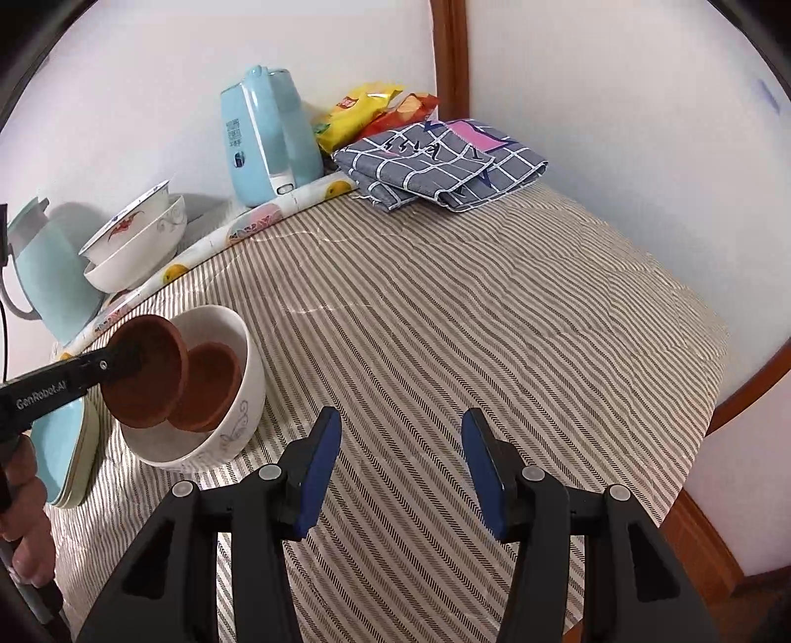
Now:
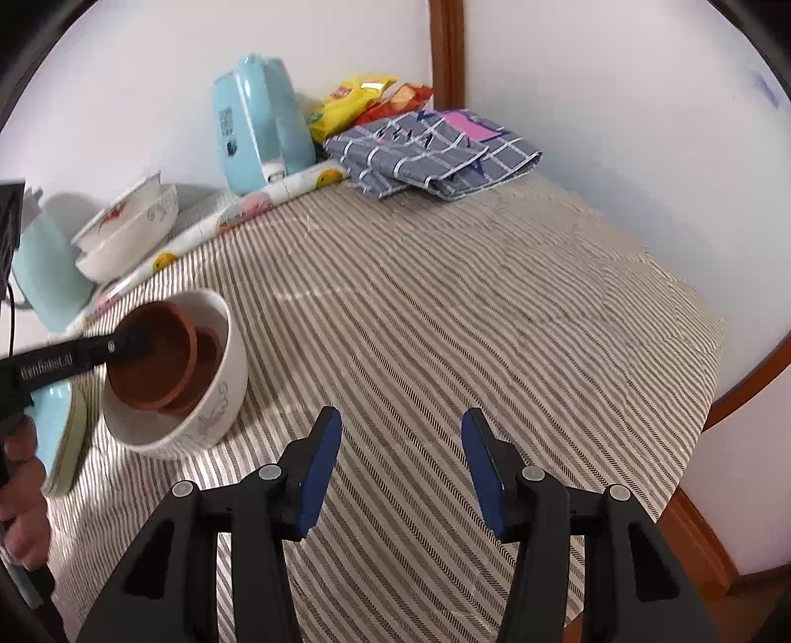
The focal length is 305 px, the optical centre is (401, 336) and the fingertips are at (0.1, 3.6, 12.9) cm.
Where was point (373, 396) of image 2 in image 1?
[388, 410]
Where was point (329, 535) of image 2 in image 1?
[345, 541]
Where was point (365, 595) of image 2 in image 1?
[381, 597]
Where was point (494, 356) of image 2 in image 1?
[504, 370]
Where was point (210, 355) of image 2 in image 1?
[227, 373]
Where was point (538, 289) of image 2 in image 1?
[546, 302]
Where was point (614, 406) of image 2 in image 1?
[619, 416]
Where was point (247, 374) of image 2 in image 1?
[264, 390]
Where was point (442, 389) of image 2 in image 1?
[455, 402]
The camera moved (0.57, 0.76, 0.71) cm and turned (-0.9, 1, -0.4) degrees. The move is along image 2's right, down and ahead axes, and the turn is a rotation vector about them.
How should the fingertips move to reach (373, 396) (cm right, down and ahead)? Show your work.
Match in image 1: (388, 410)
Lens distortion: small
With the camera's turn undone = (388, 410) rotated by (0.9, -1, 0.4) degrees = (382, 405)
Shift in x = 382 - 373 = 9 px, too small to triangulate
Depth ≈ 19.6 cm
Right of the camera = (x - centre x) × depth / focal length = (373 - 401) × 19.6 / 305 = -1.8 cm
Down from the camera = (y - centre y) × depth / focal length = (396 - 336) × 19.6 / 305 = 3.9 cm
From the fingertips = (right, down, depth) - fingertips = (-1.8, 3.9, 19.6) - (0.1, 3.6, 12.9) = (-1.9, 0.3, 6.7) cm
Between the fingers? no
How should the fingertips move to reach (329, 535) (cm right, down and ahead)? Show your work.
Match in image 1: (345, 541)
Lens distortion: too large to triangulate
Depth ≈ 14.4 cm
Right of the camera ≈ -4.2 cm
Down from the camera ≈ 11.3 cm
From the fingertips = (right, down, depth) - fingertips = (-4.2, 11.3, 14.4) - (0.1, 3.6, 12.9) = (-4.3, 7.7, 1.5) cm
Between the fingers? no
